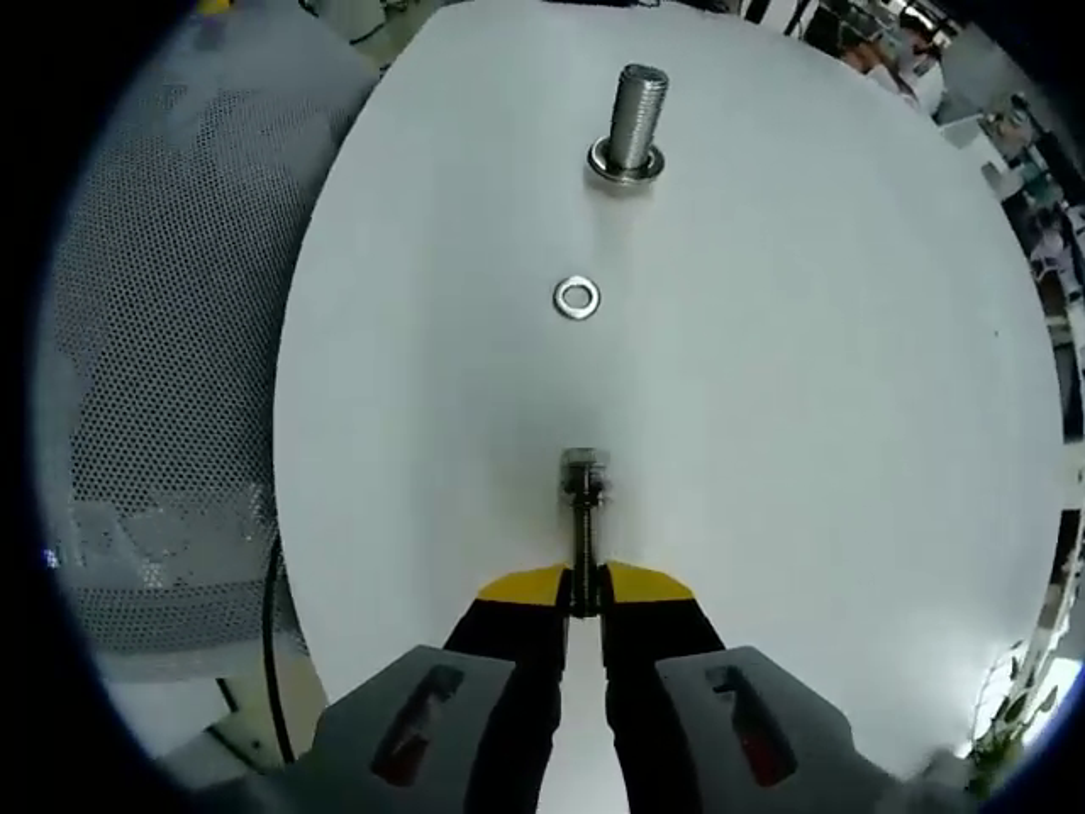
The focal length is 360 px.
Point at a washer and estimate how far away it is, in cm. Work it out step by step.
Pixel: (577, 299)
Edges: (553, 297), (599, 297)
Size in pixels = 599 − 553 = 46 px
Actual size ≈ 1.9 cm
Depth = focal length × actual size ÷ size in pixels = 360 × 1.9 ÷ 46 = 14.9 cm
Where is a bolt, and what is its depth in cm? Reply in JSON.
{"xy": [584, 509], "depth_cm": 12.6}
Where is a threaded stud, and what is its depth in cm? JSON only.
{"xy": [633, 119], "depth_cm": 10.7}
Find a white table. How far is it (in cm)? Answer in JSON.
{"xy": [848, 390], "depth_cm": 14.1}
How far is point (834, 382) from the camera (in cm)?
14.1
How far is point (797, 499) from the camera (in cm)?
13.4
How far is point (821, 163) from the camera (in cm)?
16.6
